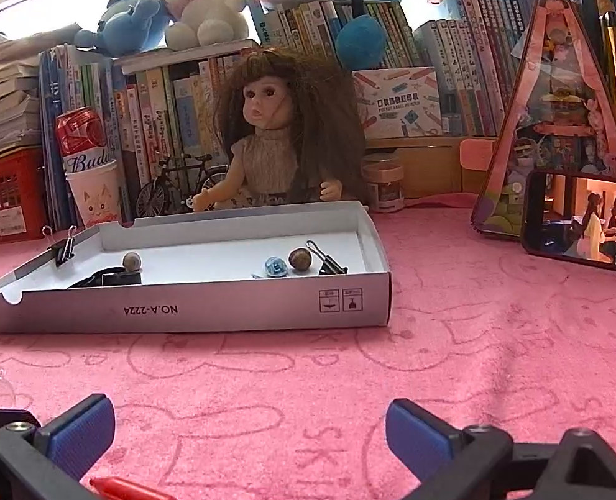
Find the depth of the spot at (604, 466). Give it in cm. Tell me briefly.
In this image, the depth of the spot at (604, 466) is roughly 6.7 cm.
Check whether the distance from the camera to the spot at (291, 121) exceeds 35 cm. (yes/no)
yes
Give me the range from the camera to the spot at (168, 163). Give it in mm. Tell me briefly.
Measured from the camera, the spot at (168, 163) is 670 mm away.
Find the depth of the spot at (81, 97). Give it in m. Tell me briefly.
The distance between the lens and the spot at (81, 97) is 0.633 m.
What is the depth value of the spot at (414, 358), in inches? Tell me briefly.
The z-distance from the camera to the spot at (414, 358) is 9.8 in.
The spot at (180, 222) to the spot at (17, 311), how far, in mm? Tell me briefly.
The distance from the spot at (180, 222) to the spot at (17, 311) is 237 mm.
